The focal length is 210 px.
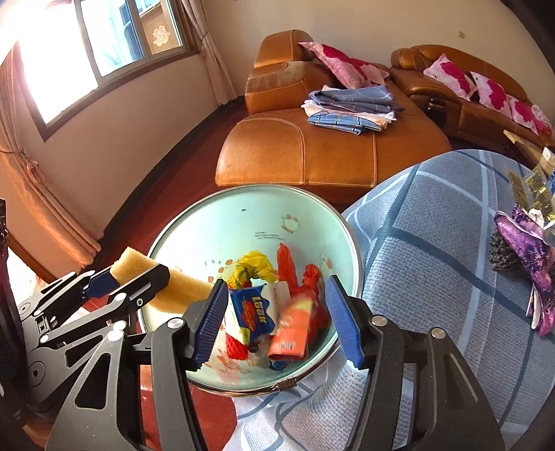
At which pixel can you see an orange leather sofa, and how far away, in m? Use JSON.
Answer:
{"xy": [312, 156], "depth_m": 0.713}

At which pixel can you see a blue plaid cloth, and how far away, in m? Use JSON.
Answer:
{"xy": [434, 243], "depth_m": 0.142}

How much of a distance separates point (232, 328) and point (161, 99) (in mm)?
1898

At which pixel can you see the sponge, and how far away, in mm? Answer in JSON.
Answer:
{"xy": [184, 290], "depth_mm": 145}

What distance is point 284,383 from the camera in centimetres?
11.5

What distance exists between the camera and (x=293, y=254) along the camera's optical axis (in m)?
0.299

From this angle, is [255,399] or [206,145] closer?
[255,399]

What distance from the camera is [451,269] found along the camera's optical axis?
0.125 m

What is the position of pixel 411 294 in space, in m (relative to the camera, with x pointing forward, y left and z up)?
(0.123, -0.096, -0.047)

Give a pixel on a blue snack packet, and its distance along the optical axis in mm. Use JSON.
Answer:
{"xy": [253, 312], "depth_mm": 259}

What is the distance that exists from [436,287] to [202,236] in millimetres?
261

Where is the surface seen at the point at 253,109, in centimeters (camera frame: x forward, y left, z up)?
(101.3, 11.2, 62.8)

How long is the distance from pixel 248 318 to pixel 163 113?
187.2 centimetres

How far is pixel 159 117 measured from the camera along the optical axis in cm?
142.9

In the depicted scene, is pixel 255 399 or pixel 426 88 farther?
pixel 426 88

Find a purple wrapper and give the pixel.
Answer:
(531, 250)

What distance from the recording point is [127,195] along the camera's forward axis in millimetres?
1288

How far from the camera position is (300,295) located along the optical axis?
0.893 feet

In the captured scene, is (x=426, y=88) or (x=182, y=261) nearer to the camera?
(x=182, y=261)

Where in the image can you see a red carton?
[290, 328]

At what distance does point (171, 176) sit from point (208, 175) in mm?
377

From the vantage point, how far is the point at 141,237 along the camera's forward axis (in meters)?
1.121

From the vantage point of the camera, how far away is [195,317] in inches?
3.19
